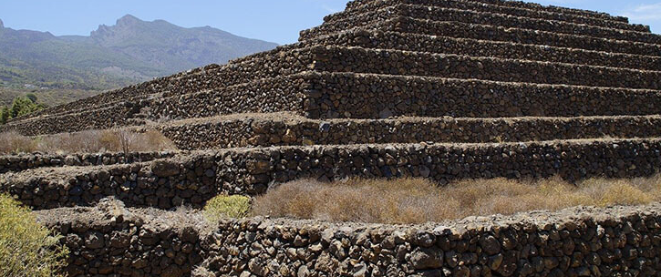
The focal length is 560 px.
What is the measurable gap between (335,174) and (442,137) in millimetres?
4717

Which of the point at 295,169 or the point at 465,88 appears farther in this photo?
the point at 465,88

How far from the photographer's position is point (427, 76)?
18996mm

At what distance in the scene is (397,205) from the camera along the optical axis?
9.70m

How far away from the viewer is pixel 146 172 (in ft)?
43.9

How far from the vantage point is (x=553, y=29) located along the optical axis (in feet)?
89.6

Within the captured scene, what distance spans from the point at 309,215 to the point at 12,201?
6173mm

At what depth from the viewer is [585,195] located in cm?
1249

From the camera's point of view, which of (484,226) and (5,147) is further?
(5,147)

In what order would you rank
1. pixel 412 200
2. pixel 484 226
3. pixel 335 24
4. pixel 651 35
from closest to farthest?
pixel 484 226, pixel 412 200, pixel 335 24, pixel 651 35

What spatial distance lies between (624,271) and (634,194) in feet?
9.42

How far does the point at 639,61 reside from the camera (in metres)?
26.6

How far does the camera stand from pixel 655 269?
1018 centimetres

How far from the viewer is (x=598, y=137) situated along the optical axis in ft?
63.3

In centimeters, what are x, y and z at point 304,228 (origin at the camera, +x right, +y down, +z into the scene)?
(-45, 151, 937)

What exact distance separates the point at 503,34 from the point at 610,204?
14.6 metres

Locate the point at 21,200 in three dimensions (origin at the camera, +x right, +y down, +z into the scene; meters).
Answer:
(-6.86, 1.37, 12.20)

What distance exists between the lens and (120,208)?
1142 cm

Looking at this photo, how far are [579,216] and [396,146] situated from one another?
5.29m

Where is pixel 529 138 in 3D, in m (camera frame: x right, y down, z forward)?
(6.36, 0.01, 17.93)

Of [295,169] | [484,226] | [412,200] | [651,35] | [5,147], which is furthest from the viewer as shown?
[651,35]

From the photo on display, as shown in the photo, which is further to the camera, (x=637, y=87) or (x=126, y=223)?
(x=637, y=87)

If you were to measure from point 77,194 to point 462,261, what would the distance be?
896cm
